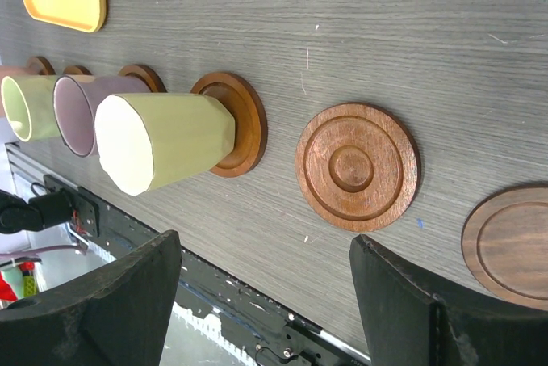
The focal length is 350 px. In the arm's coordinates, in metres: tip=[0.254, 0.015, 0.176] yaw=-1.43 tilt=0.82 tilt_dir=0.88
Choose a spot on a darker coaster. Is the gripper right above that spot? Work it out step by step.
Darker coaster: at (355, 153)
Where the gripper would land: (387, 170)
Offset right in the picture ≈ -0.029 m
Offset up in the picture ≈ 0.010 m
Picture right, in the arm's axes = (cos(yaw), sin(yaw)) = (cos(-1.43), sin(-1.43)) = (0.140, -0.990)
Picture up, in the arm's axes = (-sin(yaw), cos(yaw)) = (0.990, 0.140)
Move = offset right * picture right + offset up * picture up = -0.029 * (0.140, -0.990) + 0.010 * (0.990, 0.140) = (0.006, 0.030) m
New position = tip + move = (0.254, 0.015) + (0.006, 0.030) = (0.260, 0.045) m
Length of the move = sqrt(0.006^2 + 0.030^2) = 0.031 m
Lined up (within 0.02 m)? 0.031 >= 0.02, so no
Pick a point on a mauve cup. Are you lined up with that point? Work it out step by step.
Mauve cup: at (82, 90)
Where the gripper would land: (387, 170)
Offset right in the picture ≈ -0.295 m
Offset up in the picture ≈ 0.060 m
Picture right, in the arm's axes = (cos(yaw), sin(yaw)) = (cos(-1.43), sin(-1.43)) = (0.140, -0.990)
Picture up, in the arm's axes = (-sin(yaw), cos(yaw)) = (0.990, 0.140)
Move = offset right * picture right + offset up * picture up = -0.295 * (0.140, -0.990) + 0.060 * (0.990, 0.140) = (0.018, 0.300) m
New position = tip + move = (0.254, 0.015) + (0.018, 0.300) = (0.272, 0.315) m
Length of the move = sqrt(0.018^2 + 0.300^2) = 0.301 m
Lined up (within 0.02 m)? 0.301 >= 0.02, so no
